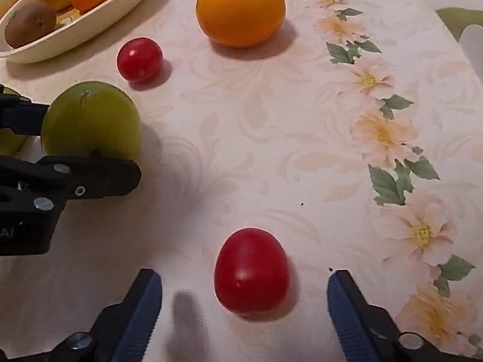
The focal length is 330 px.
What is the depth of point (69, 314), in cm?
13.8
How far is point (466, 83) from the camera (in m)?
0.159
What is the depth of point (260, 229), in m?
0.134
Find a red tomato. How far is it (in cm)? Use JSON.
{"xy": [251, 271], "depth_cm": 11.7}
